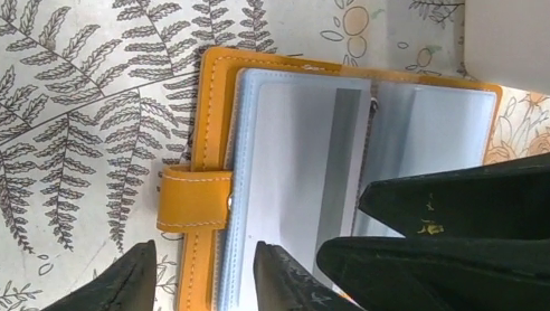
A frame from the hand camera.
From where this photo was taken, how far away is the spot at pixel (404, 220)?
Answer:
Roughly 197 millimetres.
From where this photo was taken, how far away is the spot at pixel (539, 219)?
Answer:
Roughly 173 millimetres.
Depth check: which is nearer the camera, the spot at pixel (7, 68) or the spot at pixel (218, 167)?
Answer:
The spot at pixel (7, 68).
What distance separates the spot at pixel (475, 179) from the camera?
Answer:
Roughly 178 millimetres.
